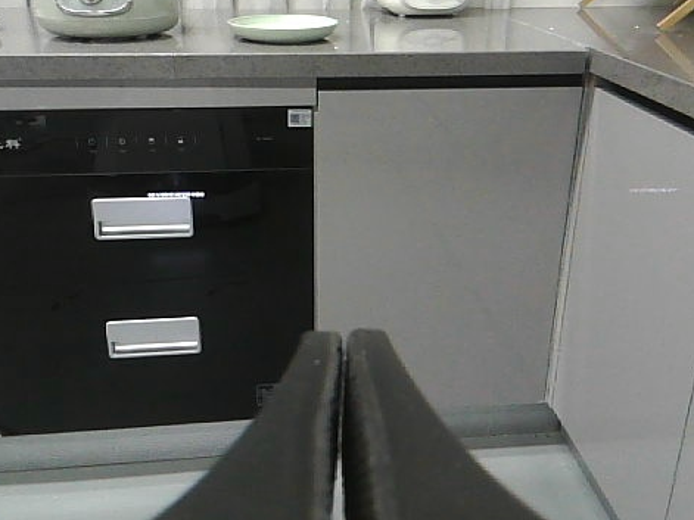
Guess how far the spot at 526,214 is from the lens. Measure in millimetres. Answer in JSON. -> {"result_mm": 1336}
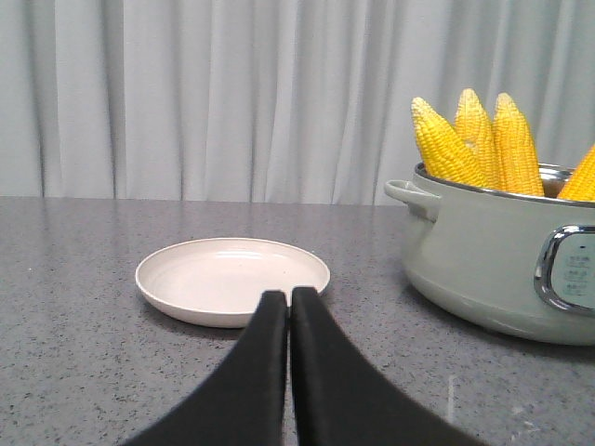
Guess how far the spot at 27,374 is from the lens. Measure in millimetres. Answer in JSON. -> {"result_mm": 341}
